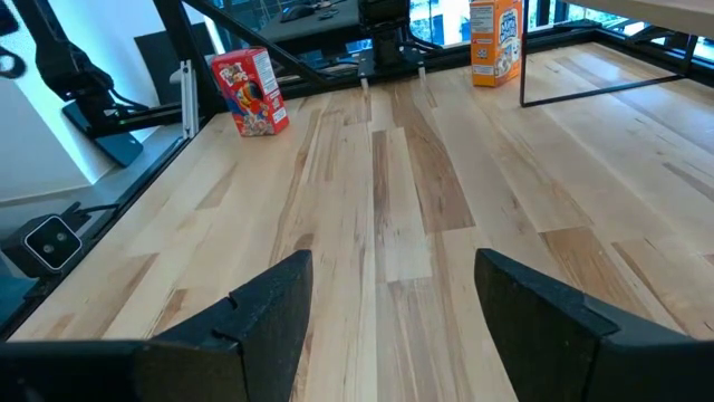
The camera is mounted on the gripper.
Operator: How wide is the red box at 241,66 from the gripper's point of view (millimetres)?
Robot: 83 mm
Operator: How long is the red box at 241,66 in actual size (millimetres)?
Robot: 125 mm
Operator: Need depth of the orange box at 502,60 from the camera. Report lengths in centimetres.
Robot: 54.2 cm
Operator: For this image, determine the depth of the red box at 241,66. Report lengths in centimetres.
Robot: 52.0 cm
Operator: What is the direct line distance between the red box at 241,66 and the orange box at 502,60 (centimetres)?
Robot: 38.7 cm
